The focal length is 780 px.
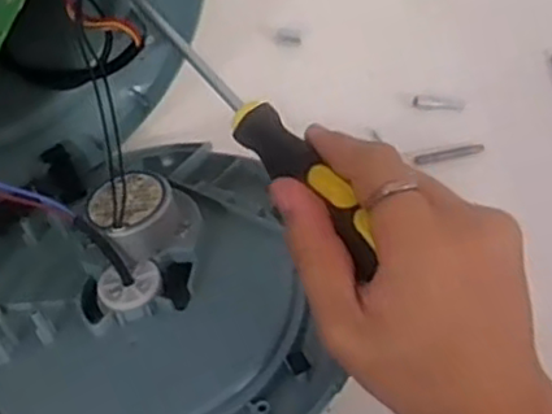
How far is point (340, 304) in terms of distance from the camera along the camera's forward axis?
304 mm

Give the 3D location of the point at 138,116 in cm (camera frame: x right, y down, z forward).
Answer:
(-8.7, -5.8, 48.7)

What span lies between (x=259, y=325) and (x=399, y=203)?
118mm

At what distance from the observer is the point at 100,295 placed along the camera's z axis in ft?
1.29

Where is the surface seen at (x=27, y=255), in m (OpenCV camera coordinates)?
(-0.144, 0.028, 0.437)

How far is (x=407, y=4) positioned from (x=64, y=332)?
346 millimetres

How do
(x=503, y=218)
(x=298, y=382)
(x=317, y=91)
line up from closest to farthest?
(x=503, y=218)
(x=298, y=382)
(x=317, y=91)

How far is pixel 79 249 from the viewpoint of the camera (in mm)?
415

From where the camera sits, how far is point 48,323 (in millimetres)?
391

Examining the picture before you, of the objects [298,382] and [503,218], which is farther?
[298,382]

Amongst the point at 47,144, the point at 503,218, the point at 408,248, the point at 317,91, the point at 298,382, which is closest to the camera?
the point at 408,248

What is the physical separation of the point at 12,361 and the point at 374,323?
0.648 ft

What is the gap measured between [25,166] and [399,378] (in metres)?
0.28

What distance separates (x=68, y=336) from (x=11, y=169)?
0.13m

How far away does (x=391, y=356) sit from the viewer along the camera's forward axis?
0.29m

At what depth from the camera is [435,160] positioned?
53.5 cm

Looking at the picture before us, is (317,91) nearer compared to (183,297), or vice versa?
(183,297)

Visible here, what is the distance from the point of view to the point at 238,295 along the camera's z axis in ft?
1.29

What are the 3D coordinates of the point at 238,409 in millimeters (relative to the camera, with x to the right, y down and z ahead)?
(-17, 93, 356)

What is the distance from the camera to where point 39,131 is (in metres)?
0.48

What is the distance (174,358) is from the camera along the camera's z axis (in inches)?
14.84
